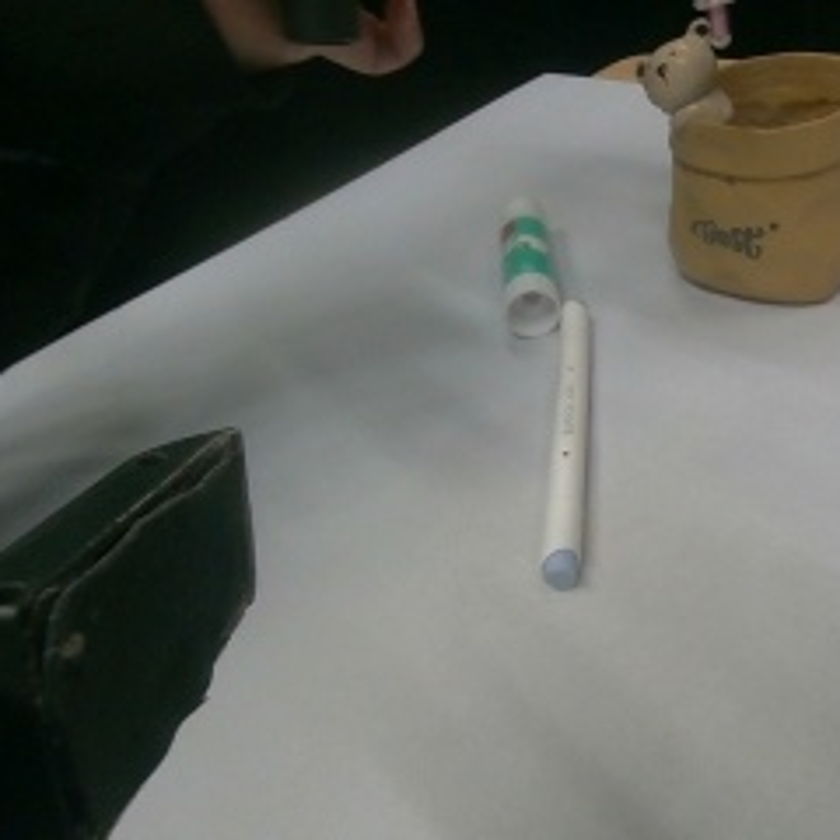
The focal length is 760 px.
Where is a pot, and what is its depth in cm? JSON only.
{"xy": [775, 169], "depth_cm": 27.1}
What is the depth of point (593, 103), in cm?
53.5
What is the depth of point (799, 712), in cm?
18.8
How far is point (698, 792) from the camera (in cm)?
18.0
